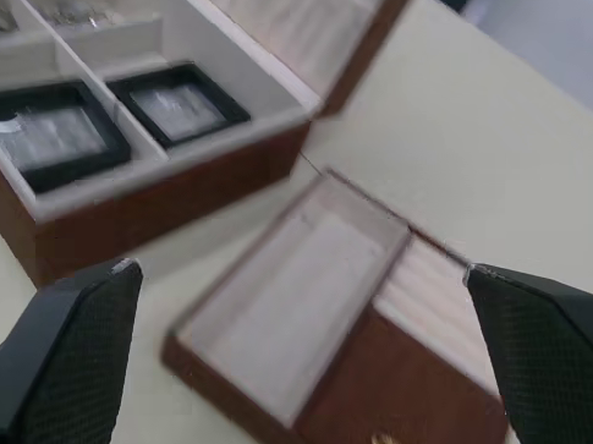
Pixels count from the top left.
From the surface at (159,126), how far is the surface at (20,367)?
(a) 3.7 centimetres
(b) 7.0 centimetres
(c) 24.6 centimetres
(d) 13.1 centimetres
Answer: (c)
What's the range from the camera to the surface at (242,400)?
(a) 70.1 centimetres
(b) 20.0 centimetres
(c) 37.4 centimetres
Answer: (b)
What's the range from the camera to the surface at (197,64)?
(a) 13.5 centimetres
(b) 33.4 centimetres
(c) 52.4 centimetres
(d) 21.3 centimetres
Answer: (b)
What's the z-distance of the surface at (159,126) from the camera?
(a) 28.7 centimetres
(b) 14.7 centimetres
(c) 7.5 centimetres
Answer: (a)
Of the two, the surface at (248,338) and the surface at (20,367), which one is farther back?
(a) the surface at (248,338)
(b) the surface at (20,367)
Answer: (a)
